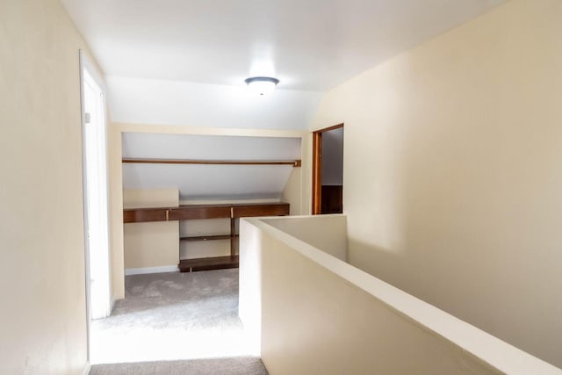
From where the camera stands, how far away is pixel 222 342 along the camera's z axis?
257cm

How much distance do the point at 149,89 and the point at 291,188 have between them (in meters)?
2.32

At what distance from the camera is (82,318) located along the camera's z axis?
2.07 m

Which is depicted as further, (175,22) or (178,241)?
(178,241)

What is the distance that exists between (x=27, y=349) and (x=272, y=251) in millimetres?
1224

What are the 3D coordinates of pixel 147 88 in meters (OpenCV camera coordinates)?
(-1.27, -0.95, 3.20)

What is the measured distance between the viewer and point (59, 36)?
171 centimetres

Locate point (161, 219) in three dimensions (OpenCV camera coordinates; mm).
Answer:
(-1485, 403, 4156)

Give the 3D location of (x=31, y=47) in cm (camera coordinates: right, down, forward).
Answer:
(-101, -56, 135)

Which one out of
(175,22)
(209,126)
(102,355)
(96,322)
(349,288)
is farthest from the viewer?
(209,126)

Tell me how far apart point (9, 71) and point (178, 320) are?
2.40 metres

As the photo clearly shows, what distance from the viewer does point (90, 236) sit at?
2.97 meters

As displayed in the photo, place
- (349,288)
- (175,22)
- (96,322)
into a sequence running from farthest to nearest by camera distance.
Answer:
(96,322) → (175,22) → (349,288)

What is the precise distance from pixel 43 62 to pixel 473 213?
7.54 feet

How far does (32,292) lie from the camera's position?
52.4 inches

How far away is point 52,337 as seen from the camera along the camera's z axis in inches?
61.0

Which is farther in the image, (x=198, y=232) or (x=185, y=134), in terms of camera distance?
(x=198, y=232)

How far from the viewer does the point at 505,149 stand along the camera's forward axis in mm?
1708

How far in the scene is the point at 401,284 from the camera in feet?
8.21

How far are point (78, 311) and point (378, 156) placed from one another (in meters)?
2.36

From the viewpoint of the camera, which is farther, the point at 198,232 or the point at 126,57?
the point at 198,232

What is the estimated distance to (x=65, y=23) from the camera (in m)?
1.81

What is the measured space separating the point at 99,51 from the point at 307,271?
216 cm
